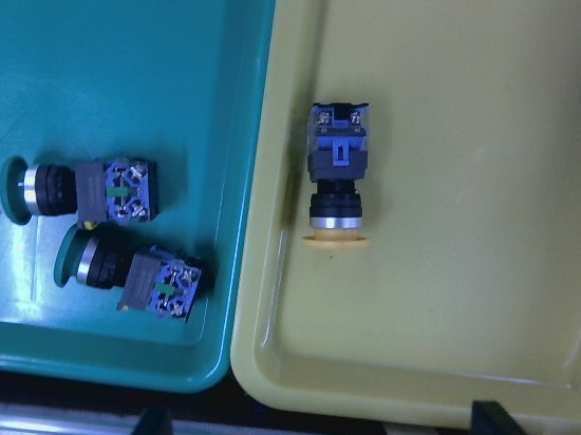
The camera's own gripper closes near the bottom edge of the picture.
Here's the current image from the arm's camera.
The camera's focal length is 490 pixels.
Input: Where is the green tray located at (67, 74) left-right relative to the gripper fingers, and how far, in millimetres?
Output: Left: 133mm
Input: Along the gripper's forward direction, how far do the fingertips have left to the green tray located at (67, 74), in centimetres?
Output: 13.0cm
